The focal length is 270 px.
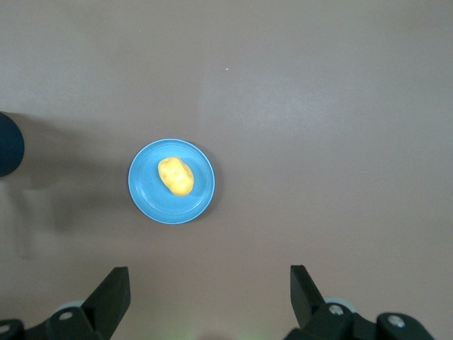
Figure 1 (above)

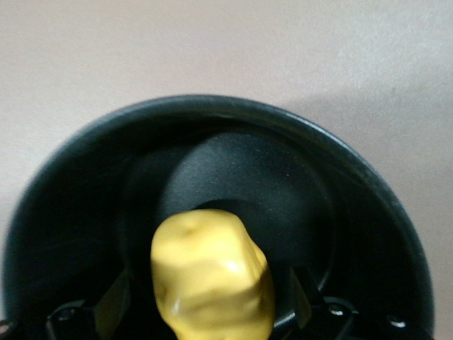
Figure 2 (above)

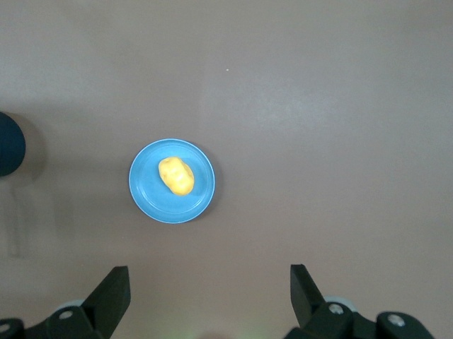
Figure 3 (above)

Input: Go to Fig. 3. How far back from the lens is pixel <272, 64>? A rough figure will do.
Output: 609 mm
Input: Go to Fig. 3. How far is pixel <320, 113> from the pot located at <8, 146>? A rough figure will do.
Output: 687 mm
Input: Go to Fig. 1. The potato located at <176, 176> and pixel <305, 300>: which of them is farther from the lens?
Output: the potato located at <176, 176>
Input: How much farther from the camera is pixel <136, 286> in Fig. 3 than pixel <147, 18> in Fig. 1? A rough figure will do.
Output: 96 mm
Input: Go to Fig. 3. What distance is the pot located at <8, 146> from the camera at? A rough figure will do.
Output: 579 mm
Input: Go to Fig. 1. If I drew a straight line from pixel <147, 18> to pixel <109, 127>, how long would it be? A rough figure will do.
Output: 255 mm
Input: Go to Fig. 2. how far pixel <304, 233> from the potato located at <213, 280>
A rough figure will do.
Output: 70 mm
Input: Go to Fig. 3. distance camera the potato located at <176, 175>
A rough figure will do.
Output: 597 mm
